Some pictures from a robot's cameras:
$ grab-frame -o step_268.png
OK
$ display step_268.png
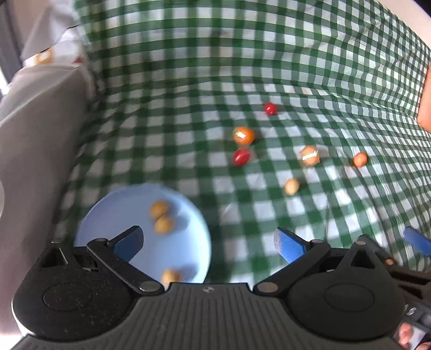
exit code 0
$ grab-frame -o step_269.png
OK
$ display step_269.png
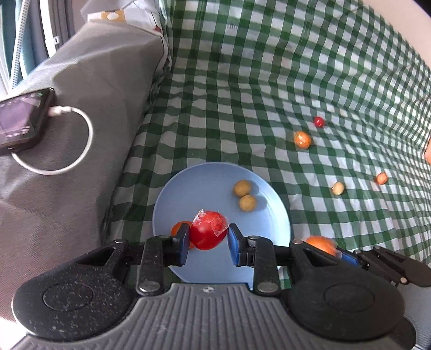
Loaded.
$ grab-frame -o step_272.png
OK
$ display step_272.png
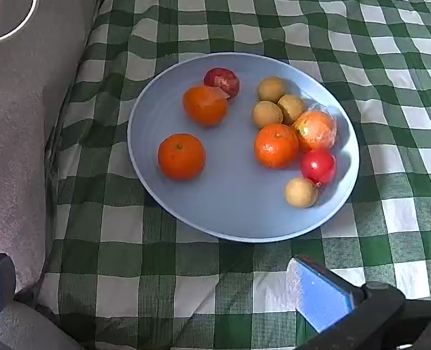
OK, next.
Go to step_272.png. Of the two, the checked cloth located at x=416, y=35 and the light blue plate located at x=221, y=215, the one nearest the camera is the light blue plate.
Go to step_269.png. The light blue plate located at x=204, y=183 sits 30.1 cm from the camera.
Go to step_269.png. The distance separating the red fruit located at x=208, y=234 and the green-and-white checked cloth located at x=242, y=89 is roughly 44.9 cm.
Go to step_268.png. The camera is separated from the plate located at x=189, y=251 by 26.0 cm.
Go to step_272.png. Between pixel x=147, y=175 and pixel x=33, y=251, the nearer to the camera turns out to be pixel x=33, y=251.
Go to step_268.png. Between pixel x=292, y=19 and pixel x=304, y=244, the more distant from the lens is pixel x=292, y=19.
